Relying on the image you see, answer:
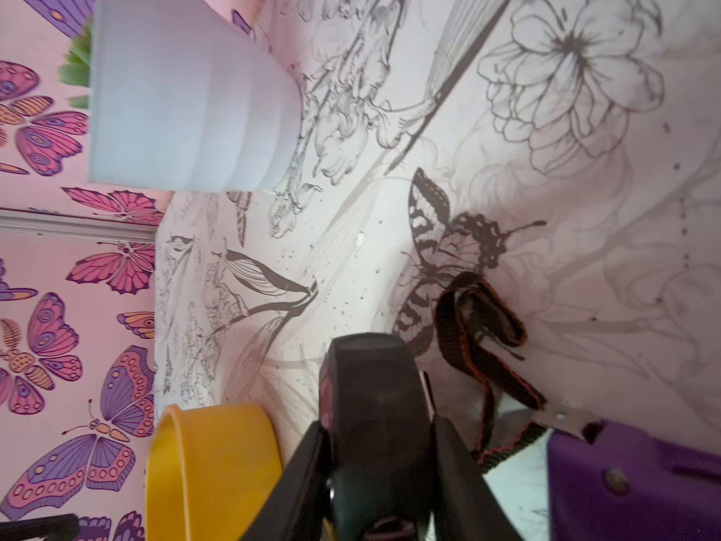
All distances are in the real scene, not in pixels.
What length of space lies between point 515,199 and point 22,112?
645 mm

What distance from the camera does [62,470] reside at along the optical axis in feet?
2.03

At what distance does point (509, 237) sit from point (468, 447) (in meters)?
0.08

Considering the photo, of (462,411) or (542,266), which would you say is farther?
(462,411)

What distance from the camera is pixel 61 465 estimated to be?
24.44 inches

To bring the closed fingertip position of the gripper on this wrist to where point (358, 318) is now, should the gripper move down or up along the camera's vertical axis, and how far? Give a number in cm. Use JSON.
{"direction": "up", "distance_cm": 2.3}

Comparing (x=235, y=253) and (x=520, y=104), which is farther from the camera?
(x=235, y=253)

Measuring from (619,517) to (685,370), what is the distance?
1.57 inches

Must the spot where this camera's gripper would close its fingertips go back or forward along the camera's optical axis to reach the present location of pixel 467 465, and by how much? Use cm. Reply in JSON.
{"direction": "back", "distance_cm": 2.3}

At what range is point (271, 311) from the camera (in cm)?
26.2

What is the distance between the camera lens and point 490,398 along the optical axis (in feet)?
0.37

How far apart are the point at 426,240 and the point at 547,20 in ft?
0.28

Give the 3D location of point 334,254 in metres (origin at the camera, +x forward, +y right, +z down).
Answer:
(0.196, -0.016, -0.010)

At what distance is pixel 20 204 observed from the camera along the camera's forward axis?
0.64m

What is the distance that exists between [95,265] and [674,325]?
94.4cm

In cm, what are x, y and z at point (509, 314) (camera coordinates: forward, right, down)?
(10.9, 5.5, 1.5)

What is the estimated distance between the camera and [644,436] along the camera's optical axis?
2.94 inches

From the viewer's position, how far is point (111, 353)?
0.71 meters

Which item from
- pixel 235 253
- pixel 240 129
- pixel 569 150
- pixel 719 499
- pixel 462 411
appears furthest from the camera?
pixel 235 253

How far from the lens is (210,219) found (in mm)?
409

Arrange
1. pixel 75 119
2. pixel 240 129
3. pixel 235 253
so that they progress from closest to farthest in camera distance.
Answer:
pixel 240 129
pixel 235 253
pixel 75 119

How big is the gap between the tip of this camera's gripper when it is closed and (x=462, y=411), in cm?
4.5

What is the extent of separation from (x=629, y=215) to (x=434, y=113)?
0.290ft

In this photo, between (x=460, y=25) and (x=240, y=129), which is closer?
(x=460, y=25)

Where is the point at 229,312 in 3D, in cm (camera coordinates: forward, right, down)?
(34.2, -14.2, 4.3)

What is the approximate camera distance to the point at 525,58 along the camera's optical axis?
10.7 centimetres

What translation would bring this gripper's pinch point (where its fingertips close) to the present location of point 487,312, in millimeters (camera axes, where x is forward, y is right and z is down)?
(19, 43, -34)
